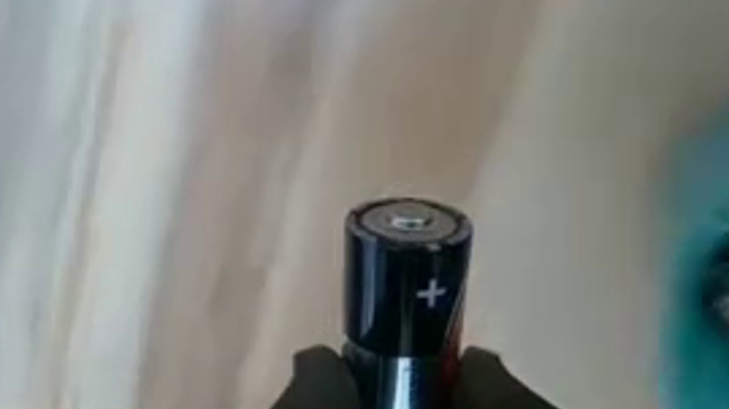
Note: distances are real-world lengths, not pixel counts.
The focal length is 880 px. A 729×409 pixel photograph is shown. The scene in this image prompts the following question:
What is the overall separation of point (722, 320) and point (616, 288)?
26 millimetres

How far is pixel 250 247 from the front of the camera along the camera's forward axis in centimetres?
22.0

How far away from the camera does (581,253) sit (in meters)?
0.211

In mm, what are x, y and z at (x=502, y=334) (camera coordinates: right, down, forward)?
(34, 33, 220)

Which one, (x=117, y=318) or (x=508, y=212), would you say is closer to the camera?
(x=508, y=212)

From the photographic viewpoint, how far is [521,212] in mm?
209

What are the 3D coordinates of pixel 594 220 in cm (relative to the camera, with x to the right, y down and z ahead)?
(5.3, 0.4, 20.8)

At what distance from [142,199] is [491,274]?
0.089m

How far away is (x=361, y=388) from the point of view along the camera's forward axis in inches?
3.75

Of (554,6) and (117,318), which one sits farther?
(117,318)

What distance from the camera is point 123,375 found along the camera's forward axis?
23.7 cm

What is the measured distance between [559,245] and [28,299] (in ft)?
0.459

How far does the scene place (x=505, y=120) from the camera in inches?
7.98

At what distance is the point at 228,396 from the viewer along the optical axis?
235 mm

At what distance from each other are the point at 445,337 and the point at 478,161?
0.113 metres

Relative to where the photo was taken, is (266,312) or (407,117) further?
(266,312)

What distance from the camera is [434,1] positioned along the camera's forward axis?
196mm

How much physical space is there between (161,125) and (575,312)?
111 millimetres

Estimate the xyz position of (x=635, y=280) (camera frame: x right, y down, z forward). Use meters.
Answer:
(0.064, 0.018, 0.211)

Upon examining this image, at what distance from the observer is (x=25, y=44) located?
21.0 cm

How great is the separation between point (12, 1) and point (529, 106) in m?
0.124
